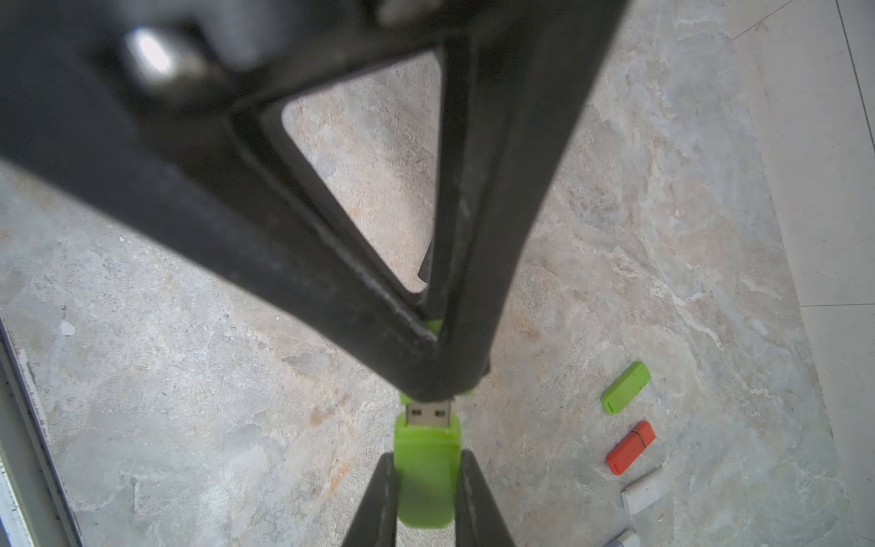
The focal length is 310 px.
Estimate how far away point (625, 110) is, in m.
0.32
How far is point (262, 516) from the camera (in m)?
0.20
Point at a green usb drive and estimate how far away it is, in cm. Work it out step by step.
Position in the image: (618, 395)
Opposite edges: (605, 409), (646, 367)
Apparent span = √((646 - 605)² + (409 - 367)²) = 59 px
Physical span ≈ 5.8 cm
Depth = focal length × physical span / apparent span = 310 × 5.8 / 59 = 30.5 cm
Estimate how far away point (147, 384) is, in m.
0.19
